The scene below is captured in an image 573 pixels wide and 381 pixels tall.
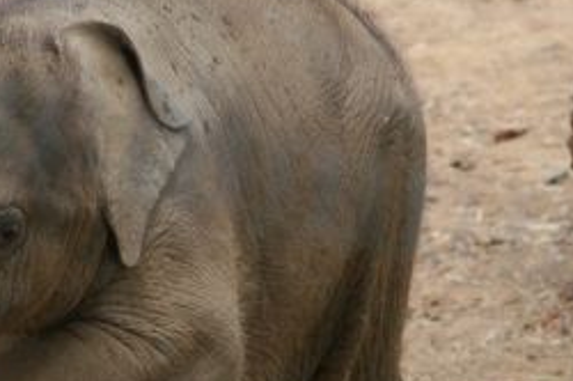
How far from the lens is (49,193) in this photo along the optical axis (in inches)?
369

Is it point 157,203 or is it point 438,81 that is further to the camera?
point 438,81

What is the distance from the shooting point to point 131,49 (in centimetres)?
980

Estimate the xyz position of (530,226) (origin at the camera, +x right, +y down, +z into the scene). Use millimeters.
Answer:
(954, 139, 19509)

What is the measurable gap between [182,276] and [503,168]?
1114 cm

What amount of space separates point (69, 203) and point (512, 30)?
15024 millimetres

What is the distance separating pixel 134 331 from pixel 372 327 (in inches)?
74.0

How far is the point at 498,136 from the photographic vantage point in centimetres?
2145

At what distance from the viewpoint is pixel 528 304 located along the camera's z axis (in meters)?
17.9

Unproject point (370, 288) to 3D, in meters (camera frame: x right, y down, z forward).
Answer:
(0.19, 0.22, 11.21)

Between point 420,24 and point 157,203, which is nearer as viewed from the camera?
point 157,203

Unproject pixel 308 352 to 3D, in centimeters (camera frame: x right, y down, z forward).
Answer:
(5, 36, 1112)

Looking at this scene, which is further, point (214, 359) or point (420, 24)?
point (420, 24)

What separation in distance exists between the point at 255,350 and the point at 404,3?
14732 mm

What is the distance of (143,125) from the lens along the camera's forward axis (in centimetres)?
972

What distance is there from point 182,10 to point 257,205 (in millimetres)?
468

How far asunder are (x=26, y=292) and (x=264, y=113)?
1267 millimetres

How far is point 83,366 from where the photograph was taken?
9.53 metres

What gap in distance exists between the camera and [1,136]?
9291 mm

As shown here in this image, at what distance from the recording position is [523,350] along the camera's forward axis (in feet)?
55.7

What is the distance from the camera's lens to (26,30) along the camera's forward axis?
9.61m
